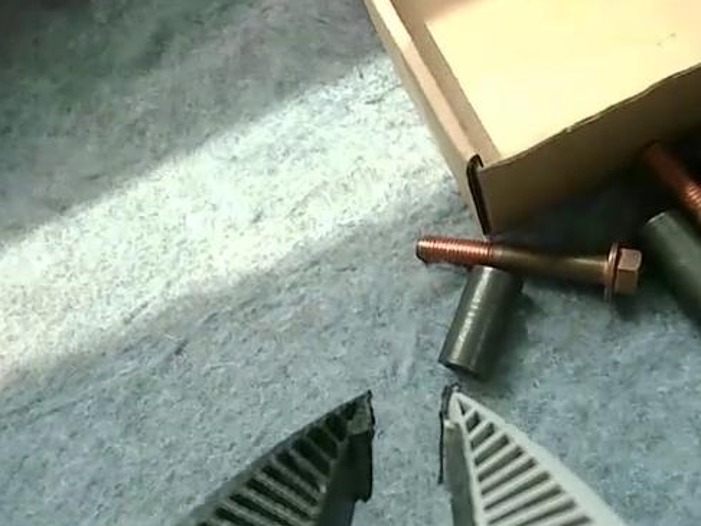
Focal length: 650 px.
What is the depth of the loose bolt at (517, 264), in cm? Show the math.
True span ≈ 7.3 cm
Edge pixels: (422, 261), (638, 270)
Span in the image = √((638 - 422)² + (270 - 261)²) = 216 px
Depth = focal length · true span / span in the image = 650 · 7.3 / 216 = 22.0 cm
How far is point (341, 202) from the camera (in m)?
0.250
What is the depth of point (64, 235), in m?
0.279
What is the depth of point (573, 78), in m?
0.239
